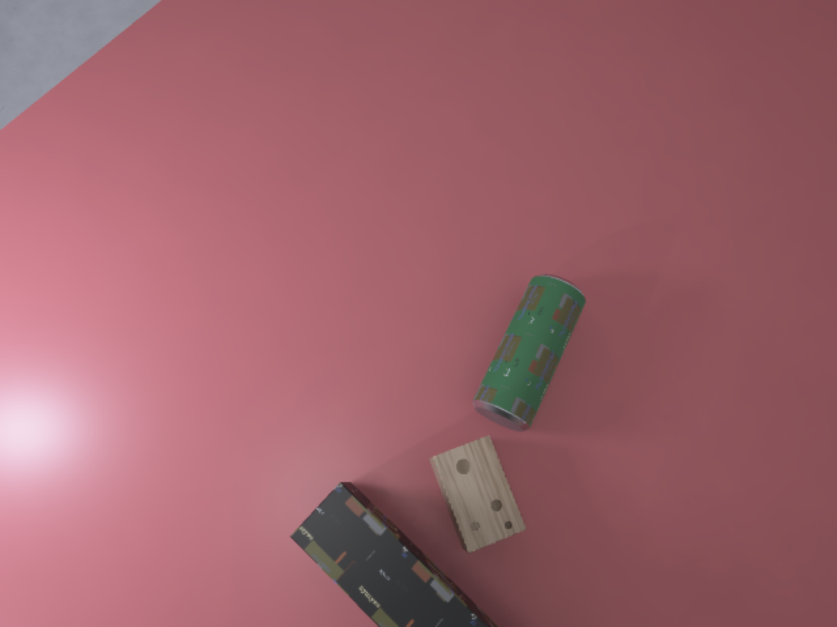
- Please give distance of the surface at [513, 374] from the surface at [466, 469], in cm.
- 8.8 cm
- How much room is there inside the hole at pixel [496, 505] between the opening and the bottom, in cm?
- 1.0 cm
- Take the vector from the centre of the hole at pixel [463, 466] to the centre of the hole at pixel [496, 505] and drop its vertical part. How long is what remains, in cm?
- 4.0 cm
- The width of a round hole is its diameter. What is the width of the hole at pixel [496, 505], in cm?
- 0.9 cm
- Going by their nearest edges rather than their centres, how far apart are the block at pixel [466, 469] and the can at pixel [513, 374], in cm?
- 1.7 cm
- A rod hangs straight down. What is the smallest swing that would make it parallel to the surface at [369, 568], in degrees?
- 90 deg
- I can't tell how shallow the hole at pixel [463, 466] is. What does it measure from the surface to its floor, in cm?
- 0.6 cm
